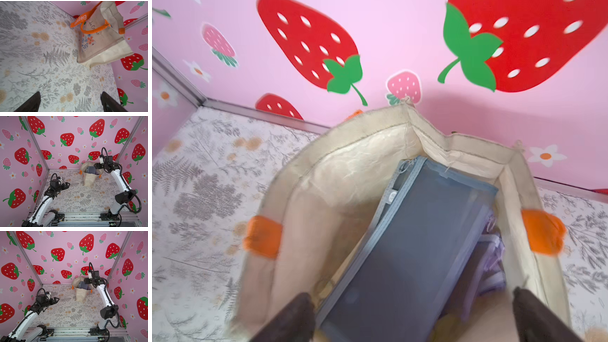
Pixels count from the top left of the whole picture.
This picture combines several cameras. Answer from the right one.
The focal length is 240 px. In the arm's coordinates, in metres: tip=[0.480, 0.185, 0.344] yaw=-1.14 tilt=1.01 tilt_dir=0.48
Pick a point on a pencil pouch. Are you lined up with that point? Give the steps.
Pencil pouch: at (407, 259)
Where the gripper would land, going straight down: (424, 320)
Error right in the picture ≈ -0.022 m
Error up in the picture ≈ 0.063 m
Picture right, in the arm's axes = (cos(yaw), sin(yaw)) = (cos(-1.14), sin(-1.14)) = (0.418, -0.909)
Picture up, in the arm's axes = (-sin(yaw), cos(yaw)) = (0.909, 0.418)
Move = error right × picture right + error up × picture up = -0.022 × (0.418, -0.909) + 0.063 × (0.909, 0.418) = (0.048, 0.046) m
New position = tip + move = (0.480, 0.185) + (0.048, 0.046) = (0.528, 0.231) m
Distance to move = √(0.048² + 0.046²) = 0.066 m
Lined up (within 0.02 m)? 0.066 ≥ 0.02, so no
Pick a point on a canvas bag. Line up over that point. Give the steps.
Canvas bag: at (359, 149)
Where the gripper would land, going straight down: (424, 320)
Error right in the picture ≈ -0.082 m
Error up in the picture ≈ 0.182 m
Picture right, in the arm's axes = (cos(yaw), sin(yaw)) = (cos(-1.14), sin(-1.14)) = (0.418, -0.909)
Picture up, in the arm's axes = (-sin(yaw), cos(yaw)) = (0.909, 0.418)
Move = error right × picture right + error up × picture up = -0.082 × (0.418, -0.909) + 0.182 × (0.909, 0.418) = (0.131, 0.151) m
New position = tip + move = (0.480, 0.185) + (0.131, 0.151) = (0.611, 0.336) m
Distance to move = √(0.131² + 0.151²) = 0.200 m
Lined up before the move (within 0.02 m)? 0.200 ≥ 0.02, so no
